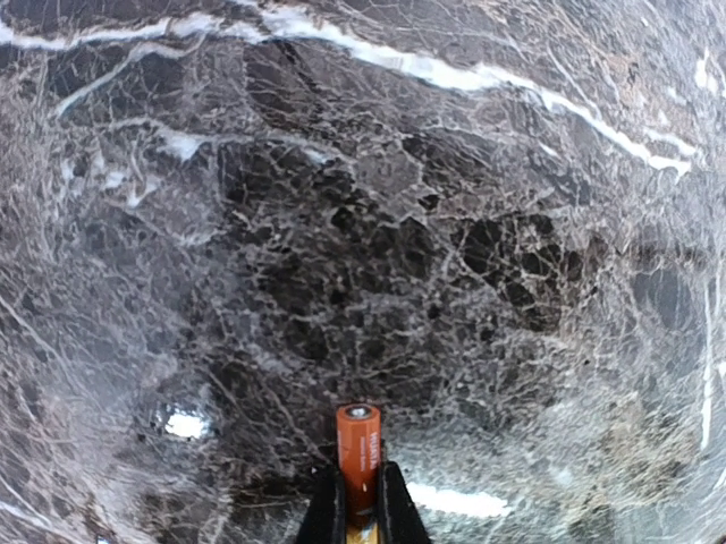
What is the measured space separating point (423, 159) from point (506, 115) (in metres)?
0.03

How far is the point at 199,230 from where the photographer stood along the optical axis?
8.5cm

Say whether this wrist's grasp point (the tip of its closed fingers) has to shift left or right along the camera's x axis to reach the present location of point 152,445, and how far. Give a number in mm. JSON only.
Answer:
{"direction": "left", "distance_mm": 56}

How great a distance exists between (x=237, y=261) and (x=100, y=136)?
0.160ft

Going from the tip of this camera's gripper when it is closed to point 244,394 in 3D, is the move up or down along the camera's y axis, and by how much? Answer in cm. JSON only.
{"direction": "up", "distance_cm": 2.4}

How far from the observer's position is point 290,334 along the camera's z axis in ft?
0.29

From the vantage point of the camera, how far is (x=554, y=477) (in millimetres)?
106

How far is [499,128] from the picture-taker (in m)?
0.09

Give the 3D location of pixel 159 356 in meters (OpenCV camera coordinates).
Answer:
(-0.048, 0.020, 0.086)

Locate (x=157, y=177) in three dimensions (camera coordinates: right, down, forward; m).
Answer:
(-0.046, -0.023, 0.082)

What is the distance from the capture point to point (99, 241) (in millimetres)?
81

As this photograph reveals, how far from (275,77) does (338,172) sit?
28mm

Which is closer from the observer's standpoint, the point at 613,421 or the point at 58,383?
the point at 58,383

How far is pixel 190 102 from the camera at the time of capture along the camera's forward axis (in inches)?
3.20

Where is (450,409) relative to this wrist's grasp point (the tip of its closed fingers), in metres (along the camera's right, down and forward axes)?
(0.023, -0.018, 0.005)

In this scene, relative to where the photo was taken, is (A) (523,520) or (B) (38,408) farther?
(A) (523,520)

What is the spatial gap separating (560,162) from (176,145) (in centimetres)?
10.0

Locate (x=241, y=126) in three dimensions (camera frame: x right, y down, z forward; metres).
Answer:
(-0.026, -0.034, 0.084)

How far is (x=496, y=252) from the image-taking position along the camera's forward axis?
95mm

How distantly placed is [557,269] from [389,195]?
0.168 feet

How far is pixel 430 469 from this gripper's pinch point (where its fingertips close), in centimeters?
2.0

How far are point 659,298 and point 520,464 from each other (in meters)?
0.07

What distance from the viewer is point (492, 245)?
0.309ft

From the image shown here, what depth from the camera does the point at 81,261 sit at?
8.1 cm

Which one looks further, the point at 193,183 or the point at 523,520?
the point at 523,520
